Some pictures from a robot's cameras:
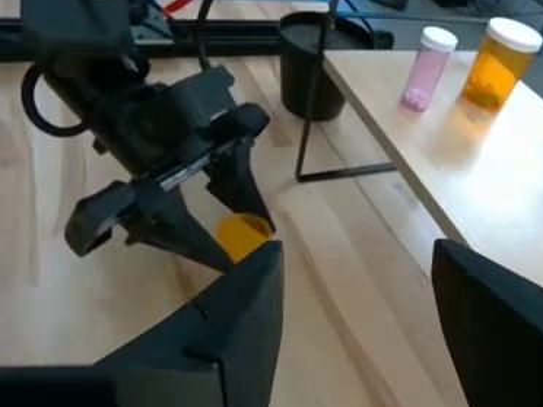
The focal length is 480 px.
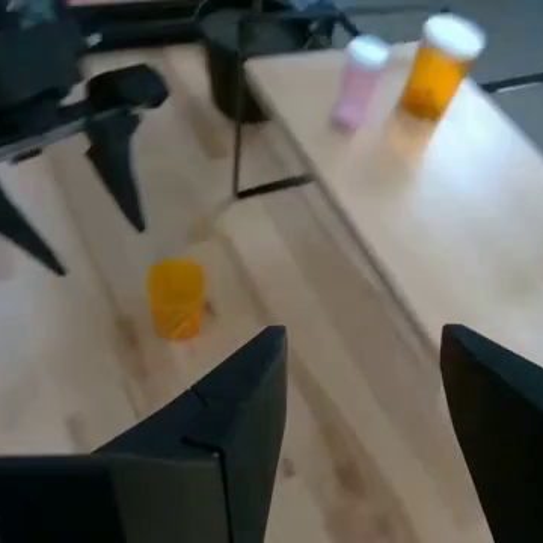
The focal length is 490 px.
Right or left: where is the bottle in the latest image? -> Left
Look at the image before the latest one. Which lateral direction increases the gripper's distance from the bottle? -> Left
